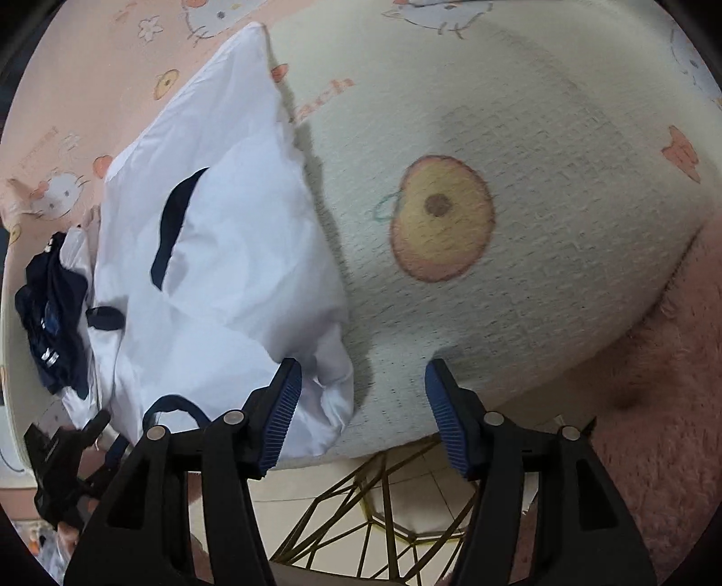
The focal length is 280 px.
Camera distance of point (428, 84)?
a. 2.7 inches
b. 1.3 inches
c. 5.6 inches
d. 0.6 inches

c

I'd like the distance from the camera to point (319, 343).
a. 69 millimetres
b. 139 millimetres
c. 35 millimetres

b

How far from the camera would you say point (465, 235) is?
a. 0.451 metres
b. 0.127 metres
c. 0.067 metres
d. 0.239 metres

b

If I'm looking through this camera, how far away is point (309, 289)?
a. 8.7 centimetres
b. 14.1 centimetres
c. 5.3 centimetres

b

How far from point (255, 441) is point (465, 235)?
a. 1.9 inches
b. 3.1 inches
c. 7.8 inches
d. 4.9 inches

d

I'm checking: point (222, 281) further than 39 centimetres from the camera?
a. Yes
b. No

b

